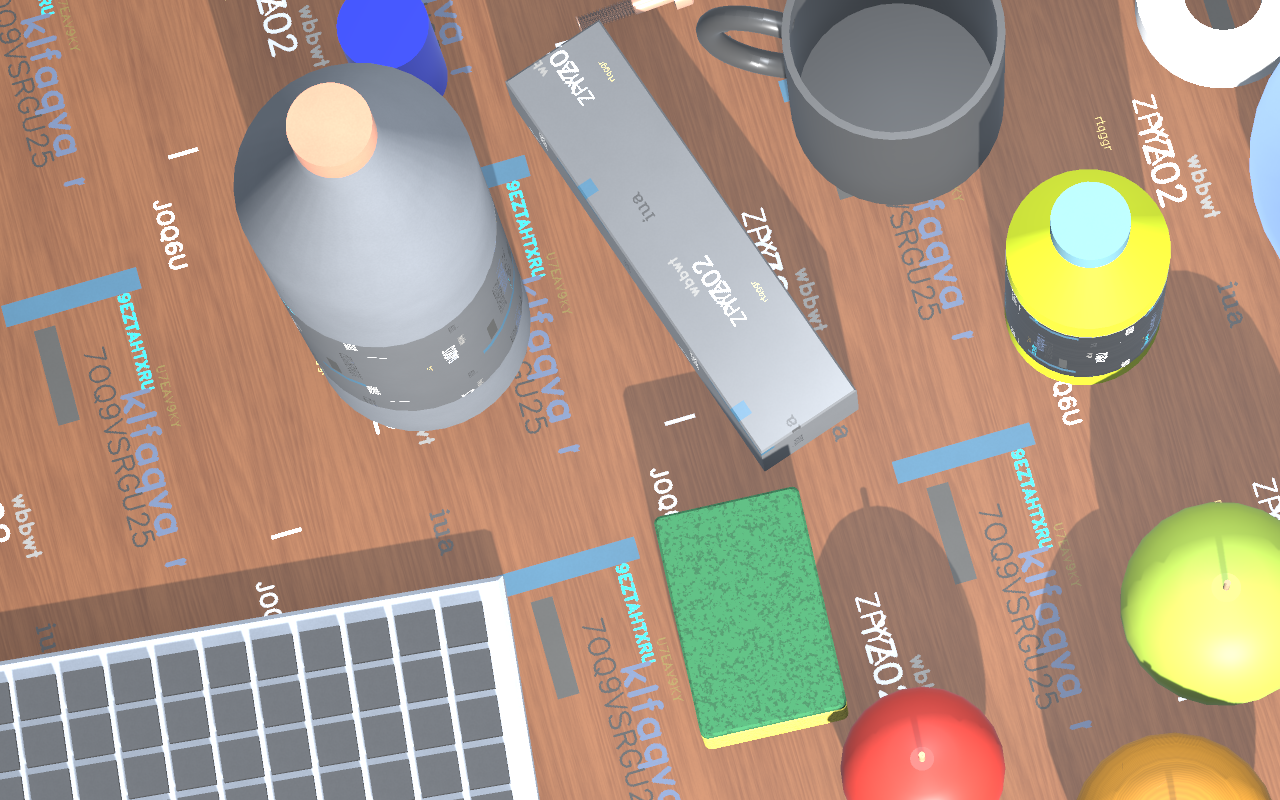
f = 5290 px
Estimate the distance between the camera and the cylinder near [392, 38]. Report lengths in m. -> 2.07
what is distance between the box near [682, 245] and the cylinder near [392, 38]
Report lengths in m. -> 0.14
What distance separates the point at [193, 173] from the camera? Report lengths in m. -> 2.14
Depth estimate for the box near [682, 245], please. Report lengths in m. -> 2.09
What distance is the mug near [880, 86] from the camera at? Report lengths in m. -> 2.13
